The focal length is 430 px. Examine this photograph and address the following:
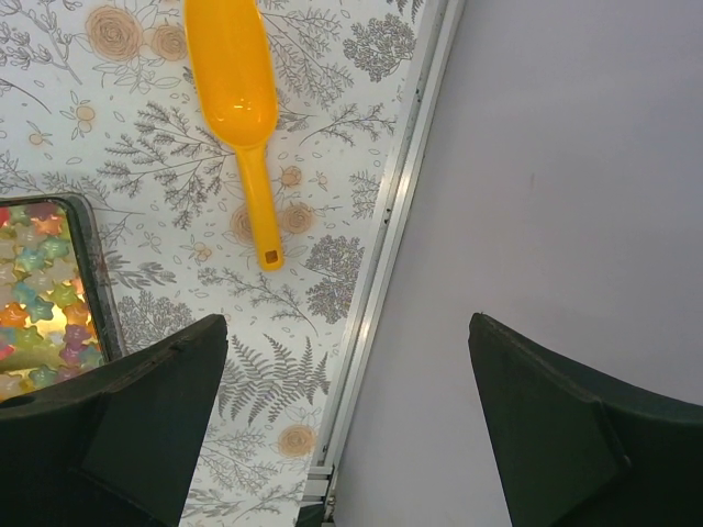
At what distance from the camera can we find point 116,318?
1.262ft

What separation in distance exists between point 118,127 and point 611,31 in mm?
361

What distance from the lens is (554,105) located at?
29.1cm

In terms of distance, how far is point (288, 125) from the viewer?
0.386 m

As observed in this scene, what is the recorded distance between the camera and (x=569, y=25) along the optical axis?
289 millimetres

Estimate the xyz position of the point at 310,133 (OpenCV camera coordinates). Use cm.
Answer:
(-3.8, -12.3, 39.2)

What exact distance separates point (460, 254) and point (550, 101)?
13.2 centimetres

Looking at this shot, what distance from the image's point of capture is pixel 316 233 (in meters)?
0.416

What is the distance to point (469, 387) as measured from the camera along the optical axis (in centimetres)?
32.8

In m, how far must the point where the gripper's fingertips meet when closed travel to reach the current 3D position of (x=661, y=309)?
0.161

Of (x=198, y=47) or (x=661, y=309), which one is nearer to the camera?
(x=661, y=309)

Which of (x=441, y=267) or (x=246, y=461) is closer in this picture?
(x=441, y=267)

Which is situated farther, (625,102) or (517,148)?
(517,148)

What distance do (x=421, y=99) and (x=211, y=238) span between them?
24.1 centimetres

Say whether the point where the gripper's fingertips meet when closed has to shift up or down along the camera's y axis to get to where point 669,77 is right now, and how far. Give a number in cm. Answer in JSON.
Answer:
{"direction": "up", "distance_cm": 11.7}

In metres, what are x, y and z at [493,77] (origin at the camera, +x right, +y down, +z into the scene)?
(0.119, -0.161, 0.361)

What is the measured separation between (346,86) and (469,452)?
12.76 inches

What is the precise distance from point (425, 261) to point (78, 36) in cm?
34.1

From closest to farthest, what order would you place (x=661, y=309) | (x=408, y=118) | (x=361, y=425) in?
1. (x=661, y=309)
2. (x=408, y=118)
3. (x=361, y=425)

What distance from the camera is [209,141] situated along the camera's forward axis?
1.217 ft

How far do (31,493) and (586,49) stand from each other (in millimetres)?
336

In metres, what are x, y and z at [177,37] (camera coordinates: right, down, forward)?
(-0.141, -0.187, 0.346)

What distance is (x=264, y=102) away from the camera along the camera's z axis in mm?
343

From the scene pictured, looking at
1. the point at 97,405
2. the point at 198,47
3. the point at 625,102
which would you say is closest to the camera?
the point at 97,405

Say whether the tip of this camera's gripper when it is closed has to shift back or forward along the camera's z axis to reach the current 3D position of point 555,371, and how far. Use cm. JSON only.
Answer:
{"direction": "back", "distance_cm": 5.6}

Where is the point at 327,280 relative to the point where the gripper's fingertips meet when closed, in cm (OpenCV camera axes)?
(-2.3, -0.7, 28.2)

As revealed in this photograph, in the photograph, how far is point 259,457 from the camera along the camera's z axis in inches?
18.02
